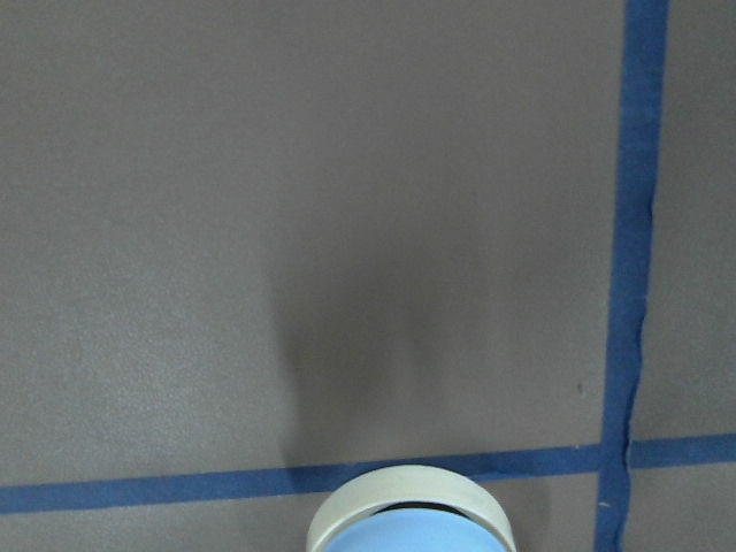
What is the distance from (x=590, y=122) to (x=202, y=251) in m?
0.109

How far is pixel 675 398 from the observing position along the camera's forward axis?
0.535ft

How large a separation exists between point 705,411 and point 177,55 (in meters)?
0.181

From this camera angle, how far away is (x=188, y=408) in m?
0.164

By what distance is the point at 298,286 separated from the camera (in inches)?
5.99

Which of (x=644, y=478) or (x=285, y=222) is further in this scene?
(x=644, y=478)

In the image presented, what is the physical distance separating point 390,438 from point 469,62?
0.111 meters

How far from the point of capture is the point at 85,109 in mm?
135

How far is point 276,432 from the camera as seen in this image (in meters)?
0.167

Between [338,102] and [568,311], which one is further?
[568,311]

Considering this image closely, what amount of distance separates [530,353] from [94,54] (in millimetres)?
142

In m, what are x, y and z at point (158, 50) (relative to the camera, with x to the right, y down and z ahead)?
(-0.051, -0.056, 0.130)

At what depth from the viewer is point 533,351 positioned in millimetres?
159

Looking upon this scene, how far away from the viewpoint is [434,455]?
0.170m

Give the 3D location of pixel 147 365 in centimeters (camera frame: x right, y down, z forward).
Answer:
(-6.6, 2.6, 16.0)

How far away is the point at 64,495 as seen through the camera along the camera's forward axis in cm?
17.3

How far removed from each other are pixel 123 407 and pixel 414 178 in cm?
11.2

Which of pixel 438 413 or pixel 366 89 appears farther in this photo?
pixel 438 413

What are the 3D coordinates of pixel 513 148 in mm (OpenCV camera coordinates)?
(38, -34, 140)

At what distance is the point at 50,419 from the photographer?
6.50 inches

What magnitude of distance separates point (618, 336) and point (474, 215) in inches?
2.25
